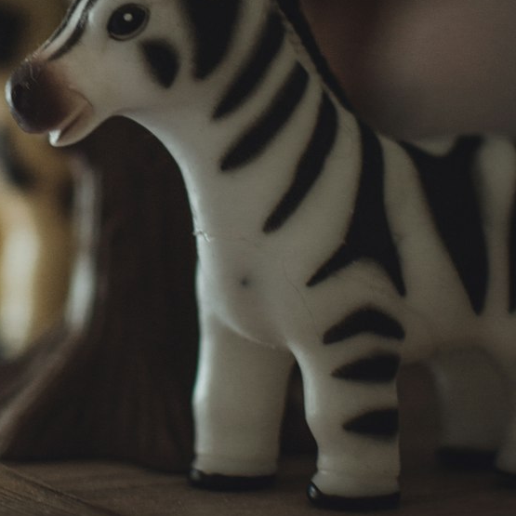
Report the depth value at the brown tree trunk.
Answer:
23.5 cm
